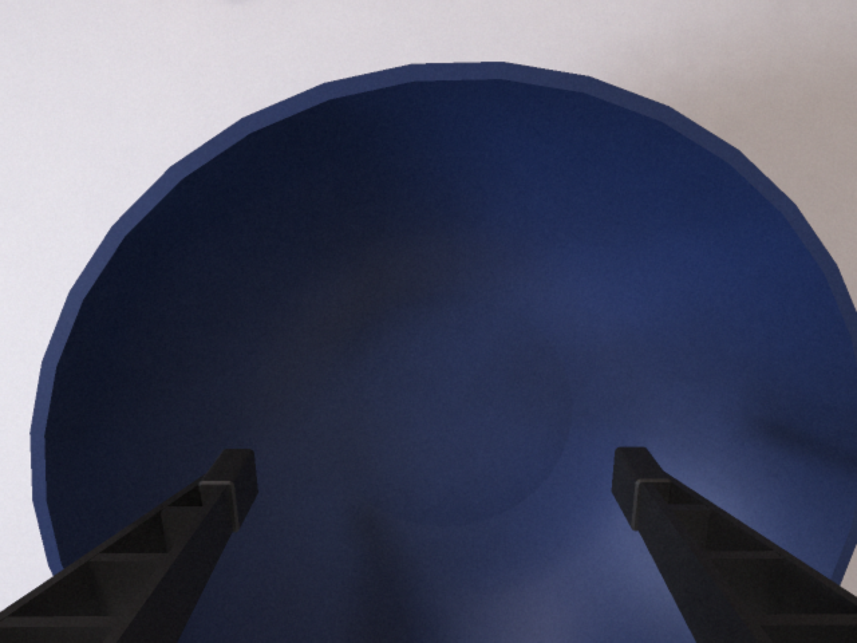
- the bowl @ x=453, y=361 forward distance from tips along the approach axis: 47mm.
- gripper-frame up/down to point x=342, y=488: Down 32mm.
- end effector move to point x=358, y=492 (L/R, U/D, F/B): Left 24mm, down 34mm and forward 45mm.
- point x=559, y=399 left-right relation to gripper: Right.
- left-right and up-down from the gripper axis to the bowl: Right 6mm and up 10mm.
